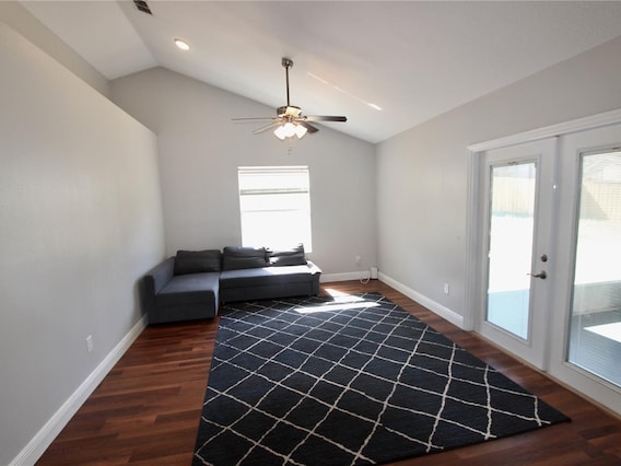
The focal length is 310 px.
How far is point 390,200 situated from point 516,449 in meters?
3.81

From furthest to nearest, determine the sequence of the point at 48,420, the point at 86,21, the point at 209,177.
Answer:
the point at 209,177 → the point at 86,21 → the point at 48,420

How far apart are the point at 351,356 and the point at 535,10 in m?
2.98

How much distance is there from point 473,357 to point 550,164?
6.05 ft

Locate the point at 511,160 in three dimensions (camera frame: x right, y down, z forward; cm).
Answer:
(188, -68, 289)

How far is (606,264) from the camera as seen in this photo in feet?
7.25

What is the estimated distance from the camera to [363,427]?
2.10 metres

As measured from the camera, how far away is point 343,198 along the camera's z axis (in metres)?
5.71

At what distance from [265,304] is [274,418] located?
8.11 ft

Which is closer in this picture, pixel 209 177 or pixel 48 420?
pixel 48 420

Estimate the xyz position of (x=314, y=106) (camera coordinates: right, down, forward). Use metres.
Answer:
(0.06, -1.84, 4.54)

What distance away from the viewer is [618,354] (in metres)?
2.15

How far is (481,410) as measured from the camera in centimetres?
222

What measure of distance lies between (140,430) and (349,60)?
348 cm

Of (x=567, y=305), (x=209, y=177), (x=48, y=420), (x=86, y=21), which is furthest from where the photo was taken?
(x=209, y=177)

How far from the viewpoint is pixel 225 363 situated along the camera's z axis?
2985mm

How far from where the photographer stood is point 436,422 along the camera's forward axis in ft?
6.95

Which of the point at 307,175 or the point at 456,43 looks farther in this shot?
the point at 307,175

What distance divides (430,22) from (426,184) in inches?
87.9

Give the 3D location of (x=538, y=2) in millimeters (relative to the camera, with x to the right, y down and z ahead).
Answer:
(1341, -1352, 1812)

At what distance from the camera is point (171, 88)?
496 centimetres

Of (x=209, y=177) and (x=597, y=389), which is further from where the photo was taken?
(x=209, y=177)

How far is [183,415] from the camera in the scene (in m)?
2.29
